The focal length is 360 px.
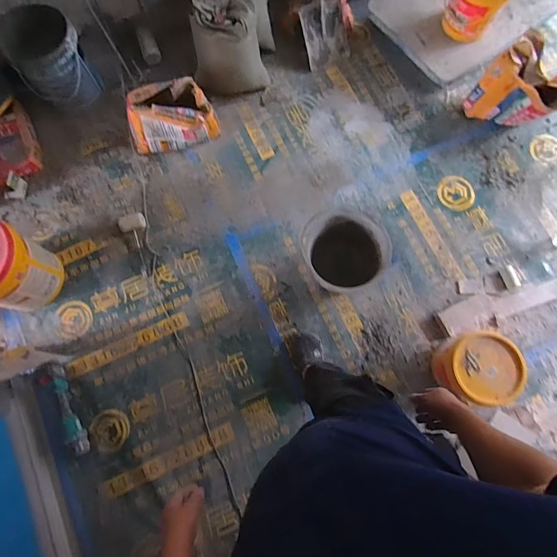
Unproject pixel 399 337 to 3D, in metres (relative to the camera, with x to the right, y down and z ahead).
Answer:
(0.502, 0.245, 1.476)

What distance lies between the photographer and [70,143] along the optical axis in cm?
170.9

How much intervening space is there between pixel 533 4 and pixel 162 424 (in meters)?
2.429

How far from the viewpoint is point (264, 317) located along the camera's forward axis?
150.3cm

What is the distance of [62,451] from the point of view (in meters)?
1.381

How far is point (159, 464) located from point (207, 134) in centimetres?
141.1

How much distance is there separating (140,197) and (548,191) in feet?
6.093

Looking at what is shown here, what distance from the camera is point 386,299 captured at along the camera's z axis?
1.508 meters

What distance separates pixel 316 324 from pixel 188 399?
0.599 metres

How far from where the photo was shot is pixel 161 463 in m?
1.371

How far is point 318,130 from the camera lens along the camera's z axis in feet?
5.629

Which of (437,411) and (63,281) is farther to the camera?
(63,281)

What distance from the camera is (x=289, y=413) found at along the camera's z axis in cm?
140.2

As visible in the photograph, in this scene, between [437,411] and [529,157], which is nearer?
[437,411]

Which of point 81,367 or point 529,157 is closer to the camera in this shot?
point 81,367

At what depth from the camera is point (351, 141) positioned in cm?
168.8

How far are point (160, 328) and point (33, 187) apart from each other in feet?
3.053

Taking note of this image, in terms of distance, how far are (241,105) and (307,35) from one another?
18.04 inches

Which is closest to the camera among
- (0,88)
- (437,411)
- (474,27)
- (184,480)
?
(437,411)

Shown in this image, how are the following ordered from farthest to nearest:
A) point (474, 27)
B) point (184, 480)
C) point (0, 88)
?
point (0, 88), point (474, 27), point (184, 480)

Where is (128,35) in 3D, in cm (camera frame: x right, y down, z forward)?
(-77.3, -124.8, 183.5)

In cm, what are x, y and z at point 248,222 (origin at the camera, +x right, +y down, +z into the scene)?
(-13.7, -25.2, 160.6)

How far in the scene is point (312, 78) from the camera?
1.800m
